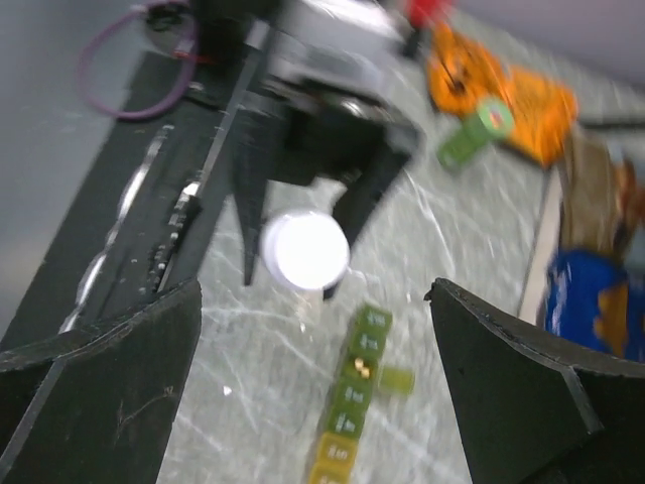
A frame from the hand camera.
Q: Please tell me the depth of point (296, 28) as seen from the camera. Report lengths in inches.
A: About 5.9 in.
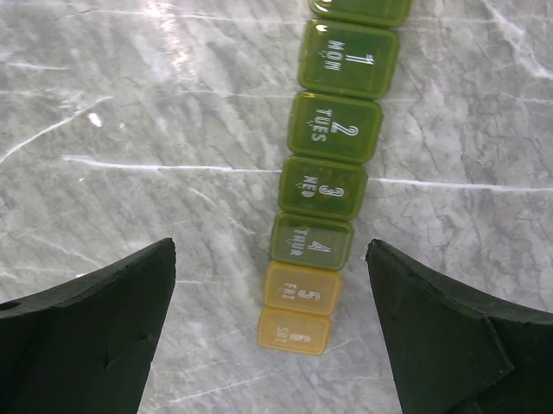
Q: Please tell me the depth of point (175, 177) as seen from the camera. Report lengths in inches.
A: About 7.6 in.
